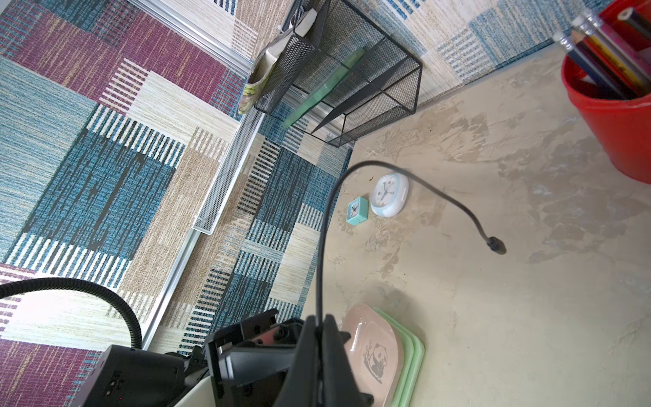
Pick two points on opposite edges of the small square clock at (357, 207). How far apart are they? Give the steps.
Physical size ~ 7.4 cm
Endpoints: (356, 224), (358, 197)
Apparent size = sqrt((358 - 356)**2 + (224 - 197)**2) = 27 px
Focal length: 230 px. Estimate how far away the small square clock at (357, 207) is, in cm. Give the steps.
Depth = focal length * physical size / apparent size = 230 * 7.4 / 27 = 63.0 cm
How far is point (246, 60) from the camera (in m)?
0.727
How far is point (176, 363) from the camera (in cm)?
19.6
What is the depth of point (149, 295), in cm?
62.7
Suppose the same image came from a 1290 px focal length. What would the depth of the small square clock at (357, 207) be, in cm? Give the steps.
Depth = focal length * physical size / apparent size = 1290 * 7.4 / 27 = 353.6 cm
